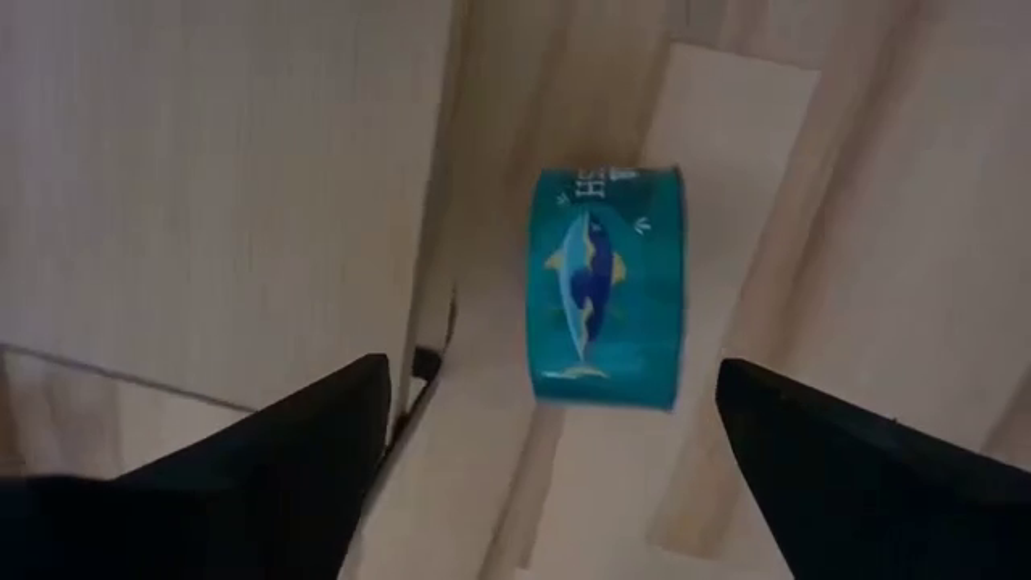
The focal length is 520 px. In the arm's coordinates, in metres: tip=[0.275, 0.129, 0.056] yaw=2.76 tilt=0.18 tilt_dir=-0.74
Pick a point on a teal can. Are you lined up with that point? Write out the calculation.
Teal can: pixel (606, 303)
Spot straight below the gripper: (570, 372)
Offset right in the picture ≈ 0.008 m
Offset up in the picture ≈ 0.016 m
Picture right, in the arm's axes = (cos(yaw), sin(yaw)) = (cos(2.76), sin(2.76)) = (-0.928, 0.372)
Picture up, in the arm's axes = (-sin(yaw), cos(yaw)) = (-0.372, -0.928)
Move = offset right × picture right + offset up × picture up = 0.008 × (-0.928, 0.372) + 0.016 × (-0.372, -0.928) = (-0.013, -0.012) m
Goal = tip + move = (0.275, 0.129) + (-0.013, -0.012) = (0.262, 0.117) m
Distance to move = √((-0.013)² + (-0.012)²) = 0.018 m
Lined up (within 0.02 m)? 0.018 < 0.02, so yes
